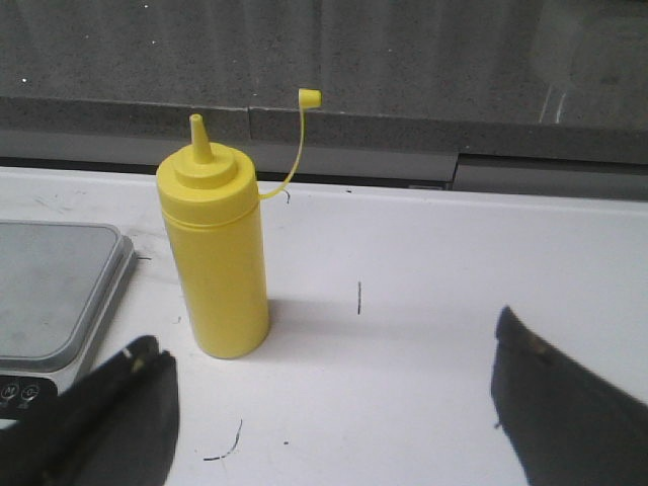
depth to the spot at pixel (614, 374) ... 15.6 inches
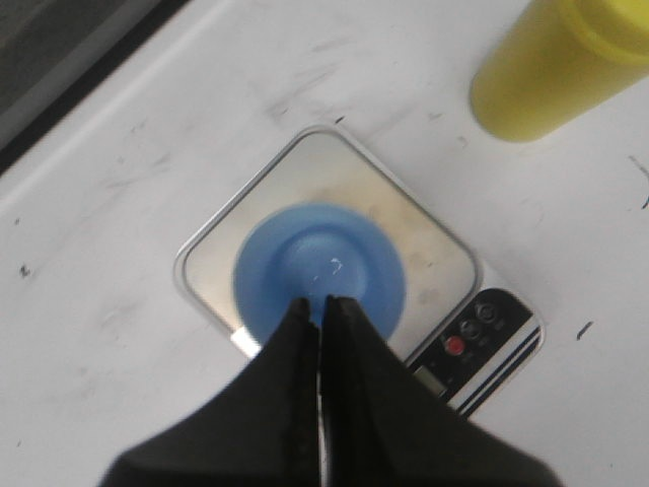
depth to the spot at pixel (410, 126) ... 13.3 inches
